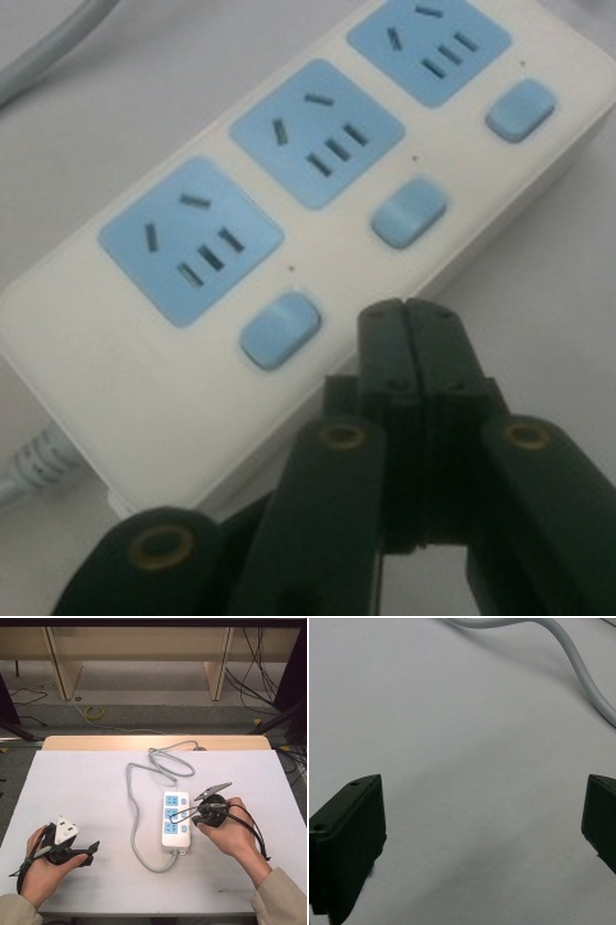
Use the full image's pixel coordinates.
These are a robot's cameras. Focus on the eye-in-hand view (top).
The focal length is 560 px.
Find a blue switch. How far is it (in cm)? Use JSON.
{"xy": [281, 329], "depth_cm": 12.7}
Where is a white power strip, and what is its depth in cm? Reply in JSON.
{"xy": [312, 257], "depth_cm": 13.3}
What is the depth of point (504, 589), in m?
0.065
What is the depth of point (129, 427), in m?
0.122
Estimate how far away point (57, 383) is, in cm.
12.4
